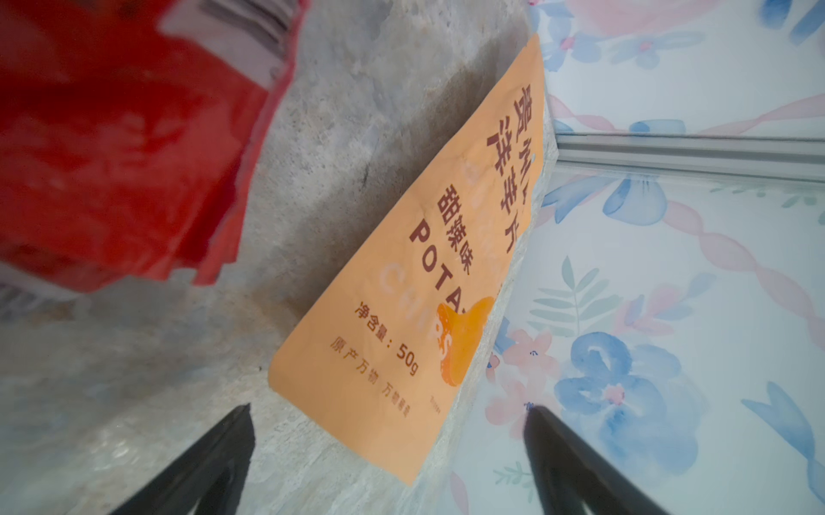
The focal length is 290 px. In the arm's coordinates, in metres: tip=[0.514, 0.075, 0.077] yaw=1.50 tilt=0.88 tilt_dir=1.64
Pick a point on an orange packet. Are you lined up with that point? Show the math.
Orange packet: pixel (371, 363)
Spot straight below the gripper: (350, 386)
Offset right in the image ~ 0.011 m
Offset up in the image ~ 0.004 m
Image right, in the arm's axes = (cos(yaw), sin(yaw)) = (cos(1.50), sin(1.50)) = (0.071, 0.997)
Image up, in the arm's axes = (-sin(yaw), cos(yaw)) = (-0.997, 0.071)
Move = offset right * image right + offset up * image up = 0.011 * (0.071, 0.997) + 0.004 * (-0.997, 0.071) = (-0.003, 0.011) m
Target = tip + move = (0.514, 0.075) + (-0.003, 0.011) = (0.511, 0.086) m
Length of the move = sqrt((-0.003)**2 + 0.011**2) = 0.011 m
Lined up (within 0.02 m)? 0.011 < 0.02, so yes
